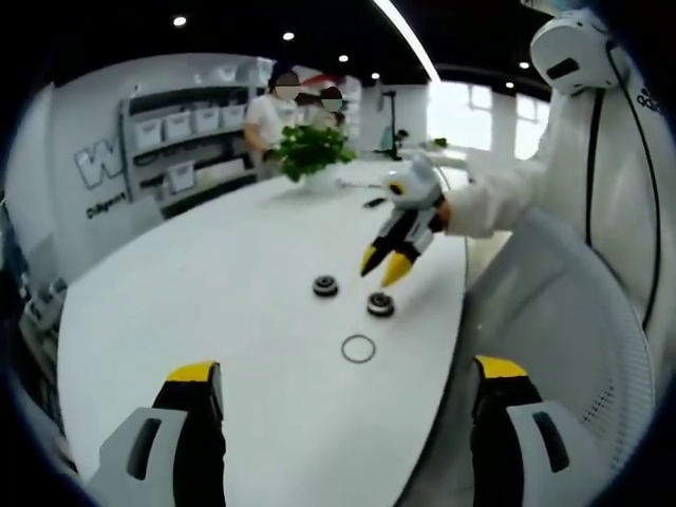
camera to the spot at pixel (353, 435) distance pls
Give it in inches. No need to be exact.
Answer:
7 in
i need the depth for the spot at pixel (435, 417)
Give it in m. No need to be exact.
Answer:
0.19 m
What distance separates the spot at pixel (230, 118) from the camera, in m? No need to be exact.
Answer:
1.78 m
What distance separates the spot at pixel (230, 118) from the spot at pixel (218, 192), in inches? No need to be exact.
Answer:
39 in
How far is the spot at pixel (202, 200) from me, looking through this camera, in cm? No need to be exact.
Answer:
227 cm
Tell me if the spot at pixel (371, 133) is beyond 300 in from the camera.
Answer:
nope
